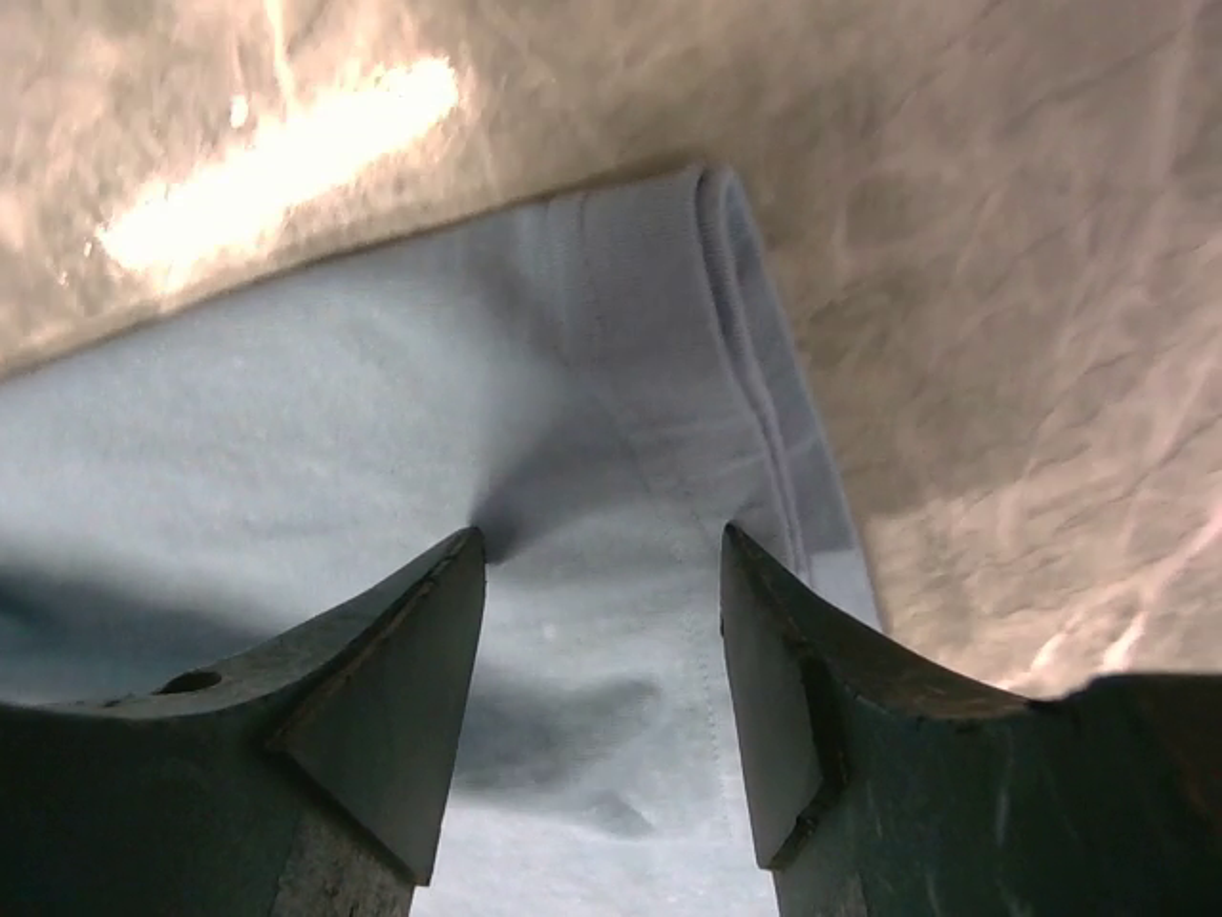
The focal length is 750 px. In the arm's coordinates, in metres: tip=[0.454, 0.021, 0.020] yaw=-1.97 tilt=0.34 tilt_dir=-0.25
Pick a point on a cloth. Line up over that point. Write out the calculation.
Cloth: at (562, 373)
Going straight down, the gripper lands at: (599, 546)
Offset right in the picture ~ -0.006 m
Offset up in the picture ~ 0.037 m
Picture right, in the arm's axes = (cos(yaw), sin(yaw)) = (cos(-1.97), sin(-1.97)) = (-0.389, -0.921)
Picture up, in the arm's axes = (-sin(yaw), cos(yaw)) = (0.921, -0.389)
Move = offset right * picture right + offset up * picture up = -0.006 * (-0.389, -0.921) + 0.037 * (0.921, -0.389) = (0.036, -0.009) m
Target = tip + move = (0.454, 0.021) + (0.036, -0.009) = (0.490, 0.012) m
Length of the move = sqrt(0.036**2 + (-0.009)**2) = 0.037 m
Lined up already (within 0.02 m)? 0.037 >= 0.02, so no
